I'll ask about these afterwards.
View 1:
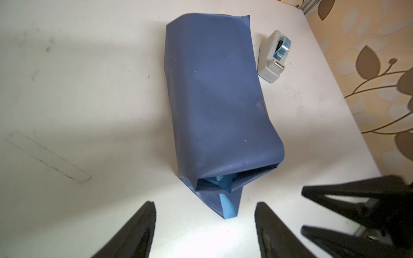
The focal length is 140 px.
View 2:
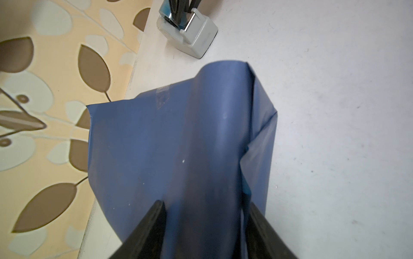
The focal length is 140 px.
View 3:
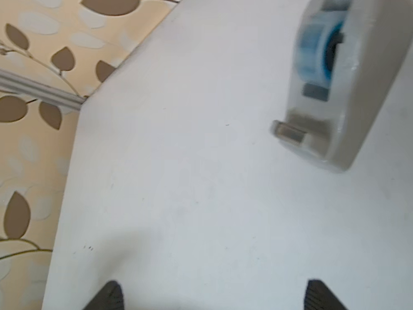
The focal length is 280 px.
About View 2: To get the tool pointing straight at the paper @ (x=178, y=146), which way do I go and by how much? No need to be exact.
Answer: Left: 0.02 metres, then up: 0.03 metres.
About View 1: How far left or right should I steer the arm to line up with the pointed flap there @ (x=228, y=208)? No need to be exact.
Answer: Right: 0.04 metres.
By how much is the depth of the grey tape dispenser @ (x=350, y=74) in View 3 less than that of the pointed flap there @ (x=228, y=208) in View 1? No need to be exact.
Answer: 0.06 metres.
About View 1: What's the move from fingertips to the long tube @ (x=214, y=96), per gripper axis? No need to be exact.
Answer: Right: 0.01 metres, then up: 0.04 metres, then forward: 0.12 metres.
